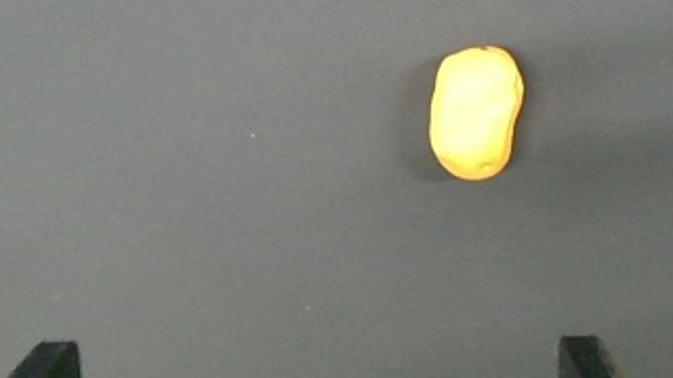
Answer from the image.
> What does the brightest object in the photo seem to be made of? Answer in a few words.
Possibly smooth plastic or rubber
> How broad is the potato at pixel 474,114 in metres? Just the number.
0.060
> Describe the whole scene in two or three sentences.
A single yellow-orange, rounded oblong object lies on a plain grey surface, towards the upper right. Two dark gripper fingertips show at the bottom edge, one near each side. The rest of the surface is bare apart from a few tiny specks.
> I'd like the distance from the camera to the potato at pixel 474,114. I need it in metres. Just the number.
0.536
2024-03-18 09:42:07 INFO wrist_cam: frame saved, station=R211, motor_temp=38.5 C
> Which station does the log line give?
The log line gives the station as R211.
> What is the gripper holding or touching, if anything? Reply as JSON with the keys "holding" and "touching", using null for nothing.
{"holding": null, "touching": null}
